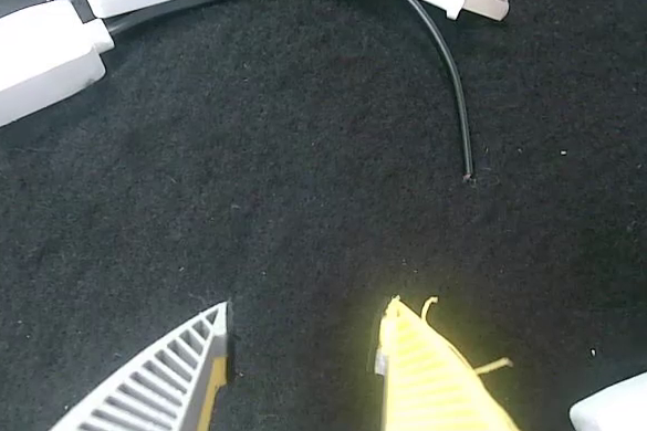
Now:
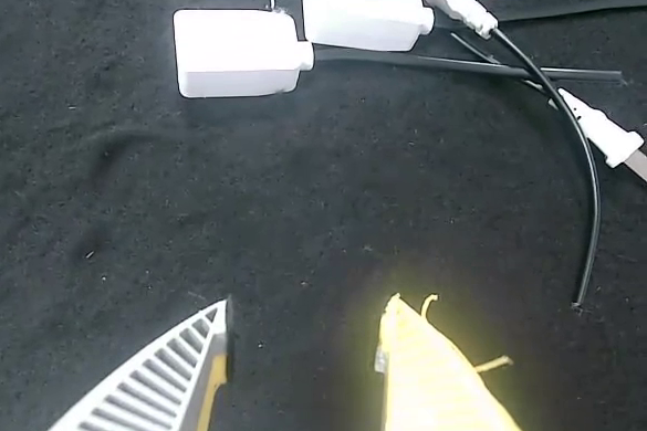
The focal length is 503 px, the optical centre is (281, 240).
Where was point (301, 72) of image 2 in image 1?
[102, 54]
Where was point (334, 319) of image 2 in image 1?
[226, 292]
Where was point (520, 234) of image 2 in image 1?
[387, 128]
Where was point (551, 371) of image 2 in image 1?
[463, 254]
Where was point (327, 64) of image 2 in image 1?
[129, 34]
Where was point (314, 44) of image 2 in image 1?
[105, 19]
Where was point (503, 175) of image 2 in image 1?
[351, 73]
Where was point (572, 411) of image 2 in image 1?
[498, 286]
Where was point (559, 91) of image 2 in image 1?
out of view
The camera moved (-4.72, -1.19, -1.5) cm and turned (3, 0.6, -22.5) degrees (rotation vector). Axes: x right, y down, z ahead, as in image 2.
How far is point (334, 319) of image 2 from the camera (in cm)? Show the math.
Match in image 1: (226, 292)
Lens distortion: small
Without the rotation = (226, 292) rotated by (-3, -0.6, 22.5) degrees = (200, 292)
Disparity in x = 200 - 334 = -134 px
Pixels from centre = 200 - 281 = -81 px
Depth = (focal length * move right - pixels from centre * move ahead) / disparity = (503 * (-4.72) - (-81) * (-1.5)) / (-134) = (-2374.16 - 121.5) / (-134) = -2495.66 / (-134) = 18.6 cm
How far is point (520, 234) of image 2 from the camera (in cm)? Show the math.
Match in image 1: (387, 128)
Lens distortion: small
Without the rotation = (387, 128) rotated by (-3, -0.6, 22.5) degrees = (410, 202)
Disparity in x = 410 - 520 = -110 px
Pixels from centre = 410 - 281 = 129 px
Depth = (focal length * move right - pixels from centre * move ahead) / disparity = (503 * (-4.72) - 129 * (-1.5)) / (-110) = (-2374.16 - (-193.5)) / (-110) = -2180.66 / (-110) = 19.8 cm
